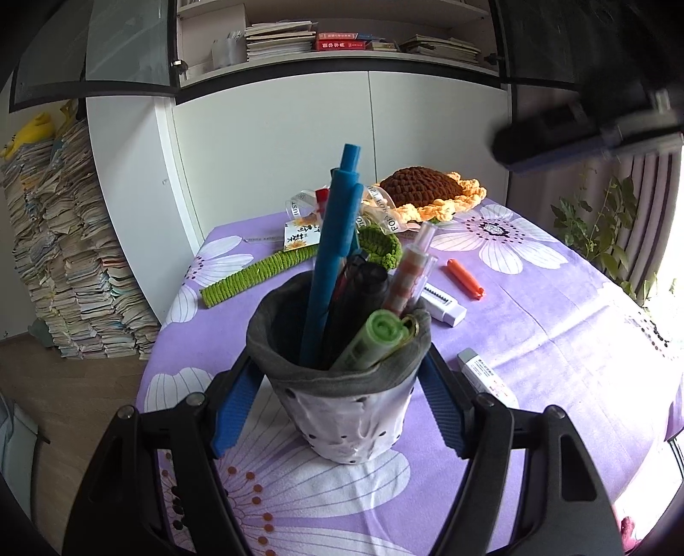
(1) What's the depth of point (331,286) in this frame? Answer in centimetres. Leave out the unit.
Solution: 9.5
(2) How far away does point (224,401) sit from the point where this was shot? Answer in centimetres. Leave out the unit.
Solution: 7.3
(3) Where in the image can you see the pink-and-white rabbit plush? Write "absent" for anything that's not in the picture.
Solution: absent
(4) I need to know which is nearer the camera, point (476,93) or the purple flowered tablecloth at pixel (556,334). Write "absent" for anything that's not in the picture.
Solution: purple flowered tablecloth at pixel (556,334)
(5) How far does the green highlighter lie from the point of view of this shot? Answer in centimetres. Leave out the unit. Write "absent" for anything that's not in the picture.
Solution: 6.5
